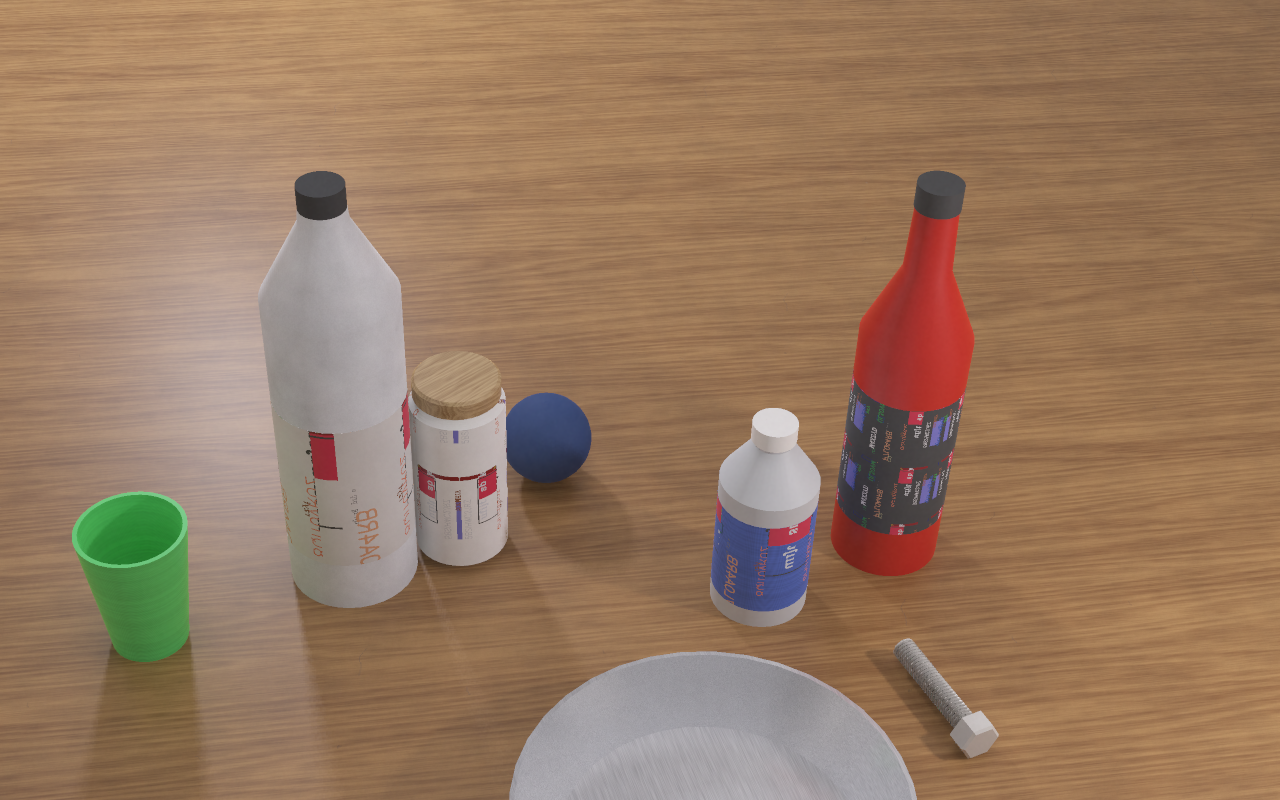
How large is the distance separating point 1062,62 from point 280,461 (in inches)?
42.07

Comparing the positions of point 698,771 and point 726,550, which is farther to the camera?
point 726,550

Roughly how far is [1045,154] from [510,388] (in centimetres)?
63.4

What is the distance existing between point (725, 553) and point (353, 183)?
63.4cm

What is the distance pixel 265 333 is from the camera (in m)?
1.08

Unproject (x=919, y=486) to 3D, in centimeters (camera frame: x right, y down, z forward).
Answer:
(19.0, 5.9, 119.2)

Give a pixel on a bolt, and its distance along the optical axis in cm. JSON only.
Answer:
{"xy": [955, 711], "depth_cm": 112.3}

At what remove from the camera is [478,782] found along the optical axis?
1.09m

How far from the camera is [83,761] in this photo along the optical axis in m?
1.09

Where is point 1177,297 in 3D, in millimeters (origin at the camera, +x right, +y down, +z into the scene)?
(468, -89, 1528)

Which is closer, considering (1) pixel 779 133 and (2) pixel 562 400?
(2) pixel 562 400

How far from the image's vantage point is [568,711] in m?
1.08

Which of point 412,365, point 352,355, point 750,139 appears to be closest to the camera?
point 352,355

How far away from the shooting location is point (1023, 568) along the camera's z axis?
125.4 cm

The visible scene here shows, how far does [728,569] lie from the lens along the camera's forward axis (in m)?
1.18

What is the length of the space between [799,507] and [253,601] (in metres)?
0.38

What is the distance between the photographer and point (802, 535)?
1.16 metres

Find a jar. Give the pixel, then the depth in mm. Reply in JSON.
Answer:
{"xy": [459, 457], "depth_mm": 1166}

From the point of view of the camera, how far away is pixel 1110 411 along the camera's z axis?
1.40 metres
